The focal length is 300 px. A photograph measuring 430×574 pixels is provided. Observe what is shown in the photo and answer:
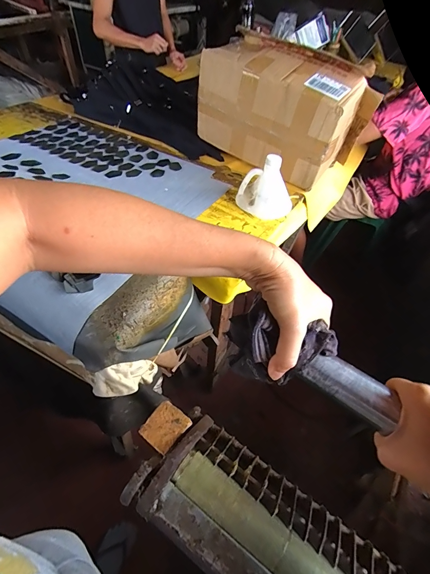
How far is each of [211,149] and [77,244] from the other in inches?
38.25

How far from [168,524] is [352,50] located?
2836 mm

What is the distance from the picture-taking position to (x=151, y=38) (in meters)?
1.52

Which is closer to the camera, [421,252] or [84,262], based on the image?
[84,262]

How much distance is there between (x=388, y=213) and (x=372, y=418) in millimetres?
1368

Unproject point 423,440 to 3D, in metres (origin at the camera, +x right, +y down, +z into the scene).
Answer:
(0.163, 0.120, 0.238)

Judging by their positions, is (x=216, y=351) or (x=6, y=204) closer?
(x=6, y=204)

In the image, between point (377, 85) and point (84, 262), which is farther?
point (377, 85)

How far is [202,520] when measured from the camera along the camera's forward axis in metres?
0.26

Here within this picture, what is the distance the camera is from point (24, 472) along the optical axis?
1.02 metres

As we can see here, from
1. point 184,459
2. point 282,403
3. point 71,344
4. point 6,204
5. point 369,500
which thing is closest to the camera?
point 6,204

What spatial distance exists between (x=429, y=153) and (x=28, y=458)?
6.026 ft

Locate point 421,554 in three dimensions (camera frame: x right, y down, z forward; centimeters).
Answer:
(27.2, 35.1, 40.1)

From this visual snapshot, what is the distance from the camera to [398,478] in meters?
0.50

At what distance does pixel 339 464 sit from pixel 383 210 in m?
1.07

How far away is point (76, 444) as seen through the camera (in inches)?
43.40

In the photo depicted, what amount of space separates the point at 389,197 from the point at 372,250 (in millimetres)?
313

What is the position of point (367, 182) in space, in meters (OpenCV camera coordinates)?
(0.686, -0.473, 1.373)

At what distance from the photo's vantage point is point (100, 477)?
1.09 meters

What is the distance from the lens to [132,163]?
991 millimetres

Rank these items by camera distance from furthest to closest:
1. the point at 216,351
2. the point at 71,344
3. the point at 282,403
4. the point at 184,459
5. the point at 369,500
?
the point at 282,403 → the point at 216,351 → the point at 369,500 → the point at 71,344 → the point at 184,459

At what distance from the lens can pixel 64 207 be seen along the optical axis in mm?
217

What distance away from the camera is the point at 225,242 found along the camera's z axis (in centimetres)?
25.6
